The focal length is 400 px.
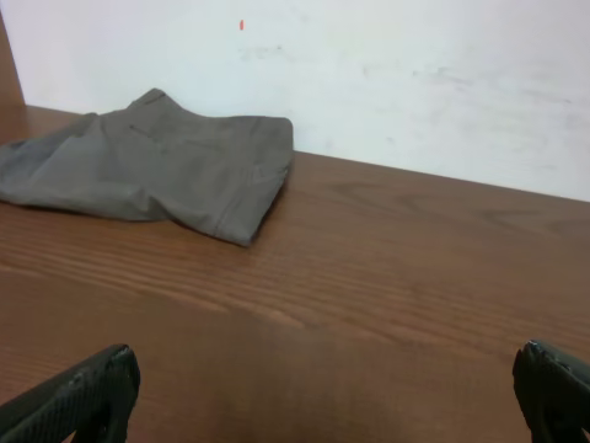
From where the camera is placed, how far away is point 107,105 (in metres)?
0.64

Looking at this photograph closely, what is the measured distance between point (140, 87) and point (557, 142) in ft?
2.01

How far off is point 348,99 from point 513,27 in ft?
0.74

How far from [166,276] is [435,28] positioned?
43.8 centimetres

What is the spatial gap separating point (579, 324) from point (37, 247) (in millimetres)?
503

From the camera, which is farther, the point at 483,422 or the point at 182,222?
the point at 182,222

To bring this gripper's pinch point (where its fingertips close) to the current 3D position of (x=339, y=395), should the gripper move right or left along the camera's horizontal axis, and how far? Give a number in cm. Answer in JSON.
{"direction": "right", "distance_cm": 2.4}

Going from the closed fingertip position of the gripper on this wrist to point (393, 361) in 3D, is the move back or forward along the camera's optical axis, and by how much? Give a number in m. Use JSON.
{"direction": "forward", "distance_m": 0.204}

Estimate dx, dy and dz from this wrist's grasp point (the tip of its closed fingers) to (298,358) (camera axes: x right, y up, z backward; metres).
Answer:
(-0.004, -0.067, -0.201)

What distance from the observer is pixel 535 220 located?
0.51m

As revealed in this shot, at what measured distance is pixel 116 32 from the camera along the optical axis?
581mm

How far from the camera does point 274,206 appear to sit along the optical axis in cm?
47.8

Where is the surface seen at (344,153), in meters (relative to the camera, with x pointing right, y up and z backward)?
(0.077, 0.104, -0.607)

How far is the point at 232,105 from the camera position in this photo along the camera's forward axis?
60.3 cm

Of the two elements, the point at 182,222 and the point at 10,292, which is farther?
the point at 182,222

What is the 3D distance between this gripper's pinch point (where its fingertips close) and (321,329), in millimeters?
234

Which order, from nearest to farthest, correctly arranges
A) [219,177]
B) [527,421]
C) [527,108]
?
1. [527,421]
2. [219,177]
3. [527,108]

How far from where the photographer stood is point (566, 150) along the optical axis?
538 millimetres

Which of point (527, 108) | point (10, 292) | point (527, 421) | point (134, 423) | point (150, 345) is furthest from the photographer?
point (527, 108)

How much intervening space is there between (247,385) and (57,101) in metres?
0.59

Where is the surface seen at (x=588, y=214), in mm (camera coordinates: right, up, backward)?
(420, 10, -536)

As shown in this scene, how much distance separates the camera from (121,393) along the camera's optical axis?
0.09 meters

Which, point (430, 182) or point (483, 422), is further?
point (430, 182)

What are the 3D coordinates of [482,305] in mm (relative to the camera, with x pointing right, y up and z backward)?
(176, -79, -359)

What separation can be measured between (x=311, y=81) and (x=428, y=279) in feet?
1.08

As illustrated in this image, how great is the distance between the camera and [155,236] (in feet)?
1.34

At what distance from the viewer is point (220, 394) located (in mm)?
267
